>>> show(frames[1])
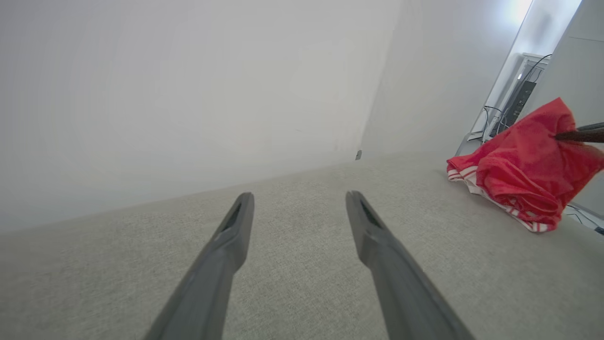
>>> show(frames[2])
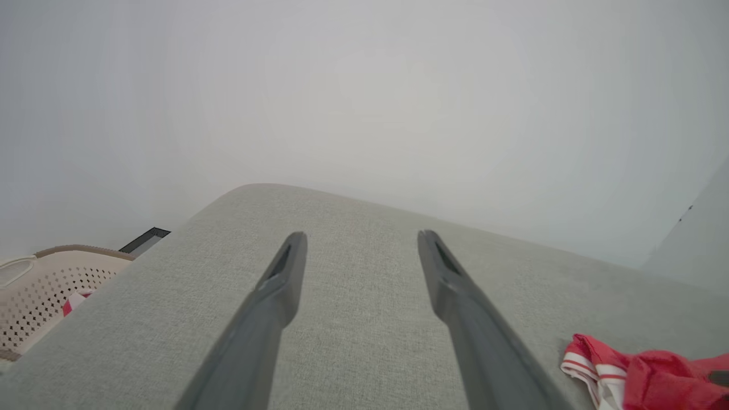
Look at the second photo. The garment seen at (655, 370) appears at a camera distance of 0.221 m.
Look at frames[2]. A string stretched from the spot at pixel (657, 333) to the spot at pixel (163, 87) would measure 0.998 m.
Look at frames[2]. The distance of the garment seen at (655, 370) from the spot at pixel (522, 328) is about 0.112 m.
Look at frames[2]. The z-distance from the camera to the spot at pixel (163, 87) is 0.654 m.
